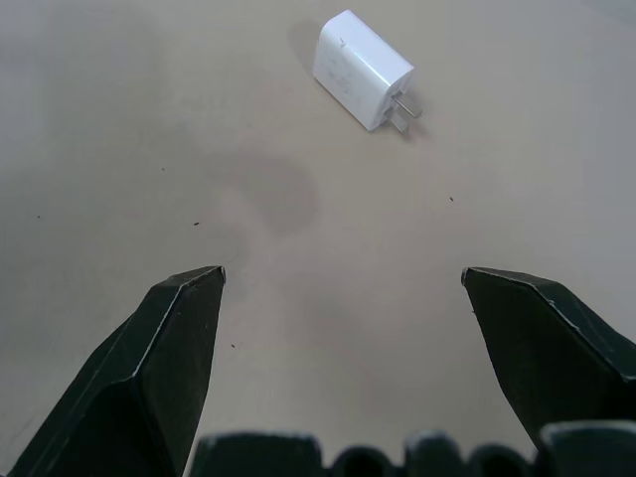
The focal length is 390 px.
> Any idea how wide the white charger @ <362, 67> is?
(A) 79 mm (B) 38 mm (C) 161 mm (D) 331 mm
B
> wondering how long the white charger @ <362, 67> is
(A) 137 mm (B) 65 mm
B
